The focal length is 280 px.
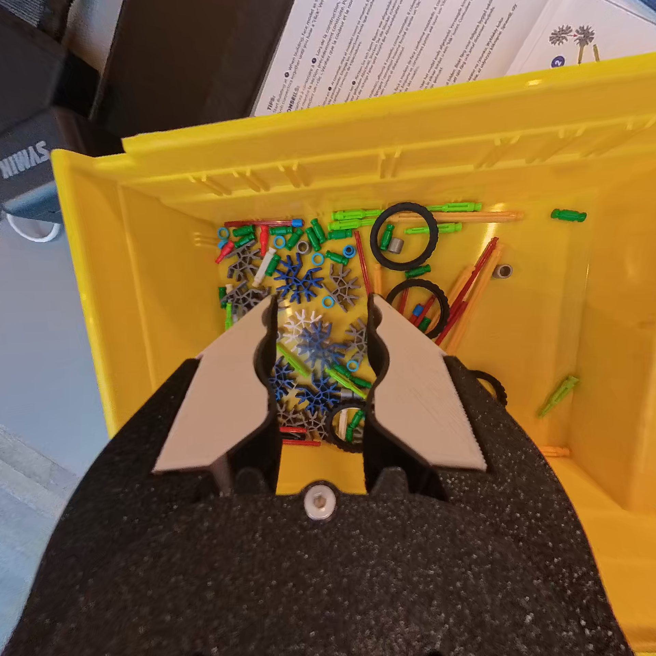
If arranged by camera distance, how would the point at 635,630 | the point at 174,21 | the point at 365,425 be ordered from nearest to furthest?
the point at 365,425
the point at 635,630
the point at 174,21

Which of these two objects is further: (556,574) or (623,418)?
(623,418)

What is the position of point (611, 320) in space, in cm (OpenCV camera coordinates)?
(17.0, -0.4, 16.5)

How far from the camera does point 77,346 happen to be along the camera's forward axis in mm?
260

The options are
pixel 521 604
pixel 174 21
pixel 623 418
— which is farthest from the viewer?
pixel 174 21

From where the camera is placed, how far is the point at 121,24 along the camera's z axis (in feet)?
0.655

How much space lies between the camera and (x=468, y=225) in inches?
7.31

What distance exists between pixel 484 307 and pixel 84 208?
235 millimetres

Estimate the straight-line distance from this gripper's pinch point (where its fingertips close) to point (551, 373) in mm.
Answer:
170

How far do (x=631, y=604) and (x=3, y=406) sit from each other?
50.3cm

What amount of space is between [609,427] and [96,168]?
311 mm

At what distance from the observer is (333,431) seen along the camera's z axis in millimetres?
221

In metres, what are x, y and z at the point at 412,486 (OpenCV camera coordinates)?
(0.021, 0.039, 0.067)

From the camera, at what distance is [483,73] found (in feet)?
0.557

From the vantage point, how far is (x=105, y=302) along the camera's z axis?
0.135 meters

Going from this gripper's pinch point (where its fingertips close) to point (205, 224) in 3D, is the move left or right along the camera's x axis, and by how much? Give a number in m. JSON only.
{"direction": "left", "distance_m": 0.090}

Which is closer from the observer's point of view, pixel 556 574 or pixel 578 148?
pixel 556 574

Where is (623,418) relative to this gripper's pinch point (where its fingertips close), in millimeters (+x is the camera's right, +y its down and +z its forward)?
(171, 67, 7)

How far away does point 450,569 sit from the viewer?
1.73 inches

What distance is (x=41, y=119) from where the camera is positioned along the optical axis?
161 mm

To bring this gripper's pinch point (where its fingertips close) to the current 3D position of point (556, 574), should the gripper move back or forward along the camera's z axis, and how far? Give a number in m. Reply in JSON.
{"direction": "back", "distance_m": 0.106}

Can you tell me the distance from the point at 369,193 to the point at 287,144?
67 millimetres

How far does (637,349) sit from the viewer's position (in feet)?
0.495

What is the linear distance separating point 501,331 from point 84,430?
38.9 centimetres

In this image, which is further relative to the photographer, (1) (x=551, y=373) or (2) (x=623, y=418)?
(1) (x=551, y=373)

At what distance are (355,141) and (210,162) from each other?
6.5 centimetres

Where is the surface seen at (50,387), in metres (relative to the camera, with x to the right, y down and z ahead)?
(-0.275, 0.059, 0.273)
